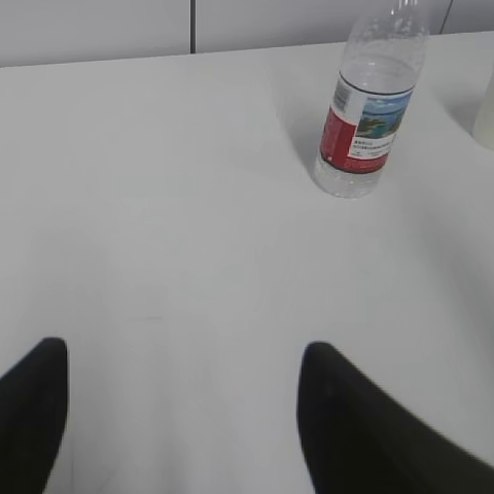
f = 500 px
From the end effector fingertips to the bottle at pixel (386,46) it is 30.8 cm.
